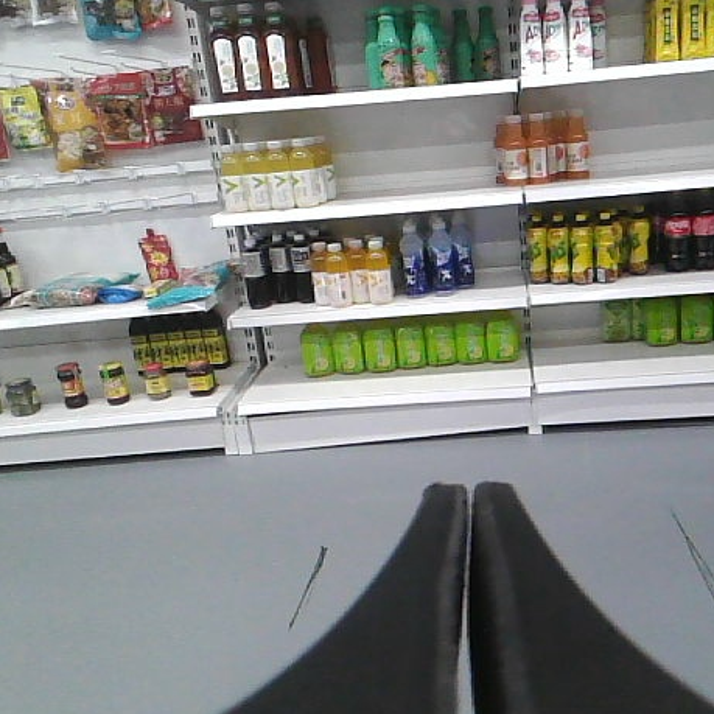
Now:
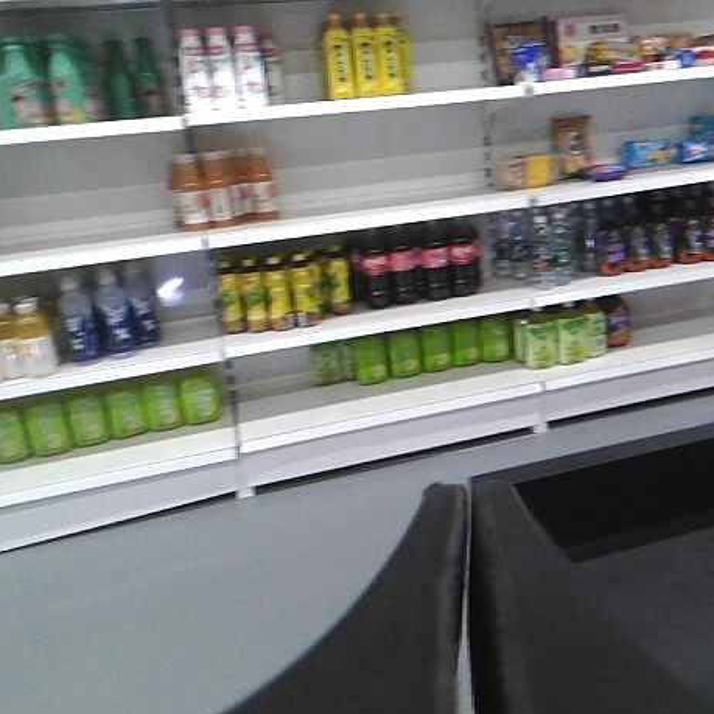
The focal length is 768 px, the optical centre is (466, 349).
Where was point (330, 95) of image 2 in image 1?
[654, 58]
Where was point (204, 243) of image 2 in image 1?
[523, 197]
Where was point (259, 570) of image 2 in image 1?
[544, 497]
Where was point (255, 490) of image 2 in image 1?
[543, 429]
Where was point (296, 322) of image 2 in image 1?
[595, 278]
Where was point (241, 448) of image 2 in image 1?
[535, 388]
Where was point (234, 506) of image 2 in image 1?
[524, 440]
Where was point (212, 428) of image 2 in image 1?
[510, 367]
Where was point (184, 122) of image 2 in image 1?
[518, 84]
